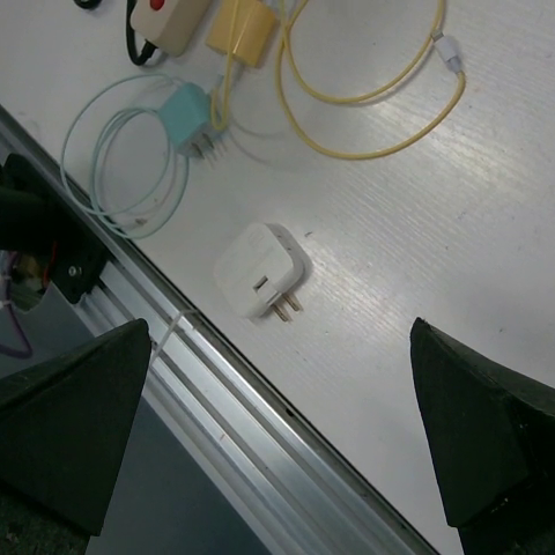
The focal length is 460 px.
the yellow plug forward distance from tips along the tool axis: 29 cm
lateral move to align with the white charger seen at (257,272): left: 2 cm
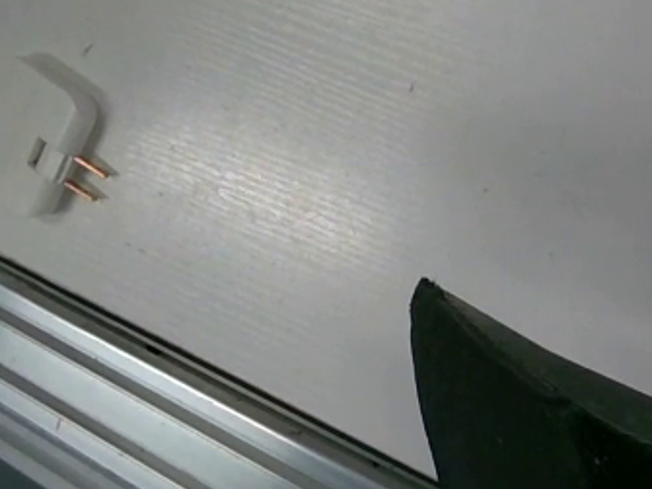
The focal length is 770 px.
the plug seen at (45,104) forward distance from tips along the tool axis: 17 cm
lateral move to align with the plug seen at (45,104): left: 7 cm
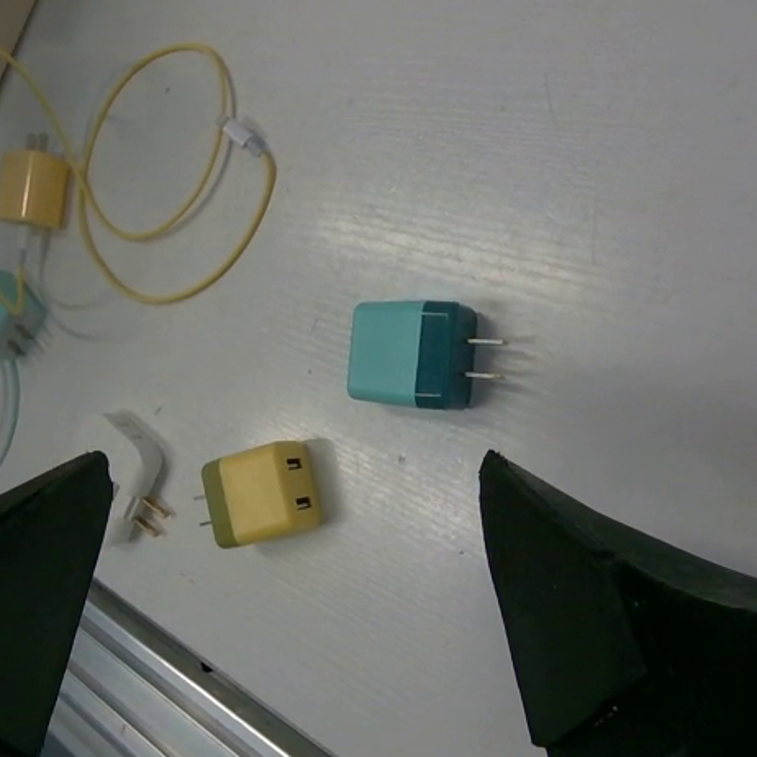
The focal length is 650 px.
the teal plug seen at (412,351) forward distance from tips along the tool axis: 9 cm
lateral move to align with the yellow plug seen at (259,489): left: 2 cm
